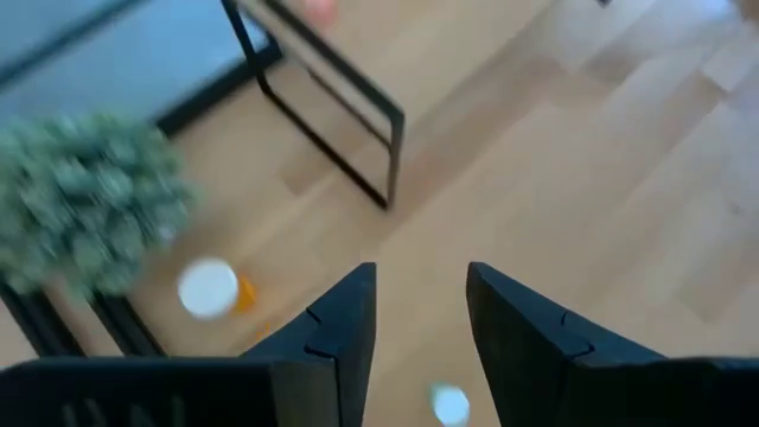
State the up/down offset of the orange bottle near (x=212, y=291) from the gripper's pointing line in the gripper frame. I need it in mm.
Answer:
104 mm down
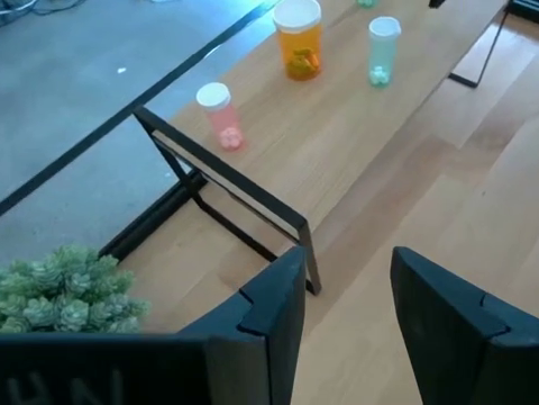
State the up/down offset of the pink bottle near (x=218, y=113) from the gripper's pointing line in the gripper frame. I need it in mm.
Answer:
26 mm up
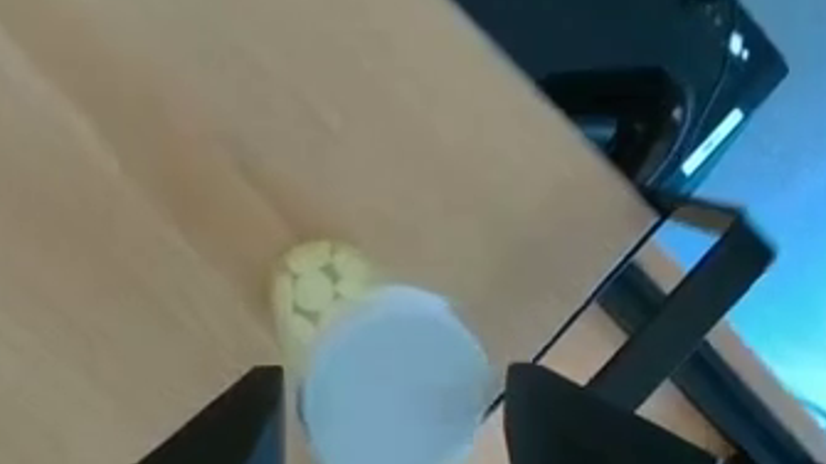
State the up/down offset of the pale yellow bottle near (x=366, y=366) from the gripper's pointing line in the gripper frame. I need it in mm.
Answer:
10 mm up
